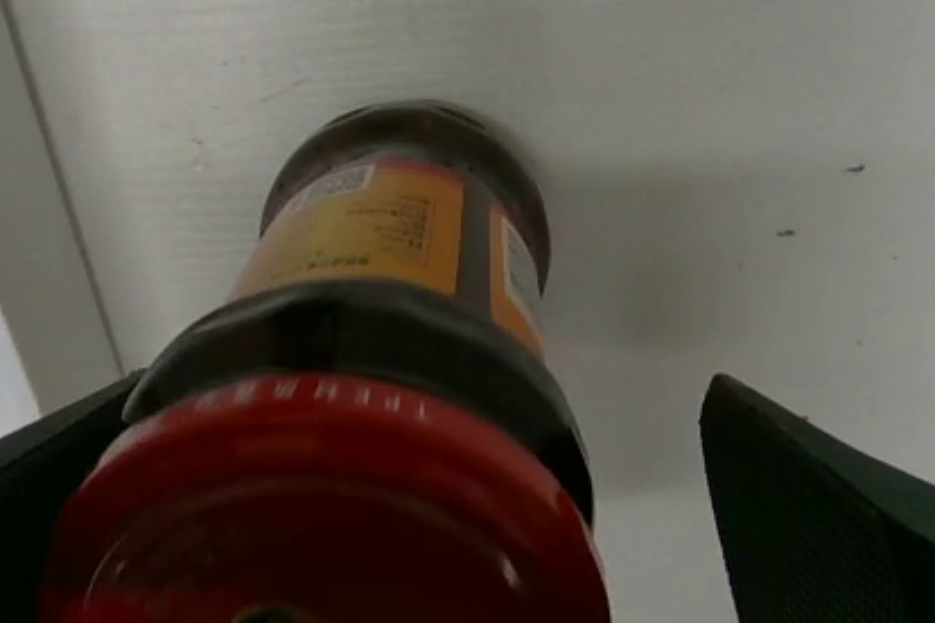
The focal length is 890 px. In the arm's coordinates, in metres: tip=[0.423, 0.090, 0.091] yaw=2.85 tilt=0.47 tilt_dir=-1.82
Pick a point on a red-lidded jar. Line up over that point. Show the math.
Red-lidded jar: pixel (324, 597)
Where the gripper would land: (435, 391)
Error right in the image ≈ -0.008 m
Error up in the image ≈ 0.007 m (as if seen from straight overhead; perspective puts the point's pixel below the landing spot)
Image right, in the arm's axes = (cos(yaw), sin(yaw)) = (cos(2.85), sin(2.85)) = (-0.958, 0.287)
Image up, in the arm's axes = (-sin(yaw), cos(yaw)) = (-0.287, -0.958)
Move = error right × image right + error up × image up = -0.008 × (-0.958, 0.287) + 0.007 × (-0.287, -0.958) = (0.006, -0.009) m
New position = tip + move = (0.423, 0.090) + (0.006, -0.009) = (0.429, 0.081) m
Distance to move = √(0.006² + (-0.009)²) = 0.011 m
Lined up to begin with (within 0.02 m)? 0.011 < 0.02, so yes
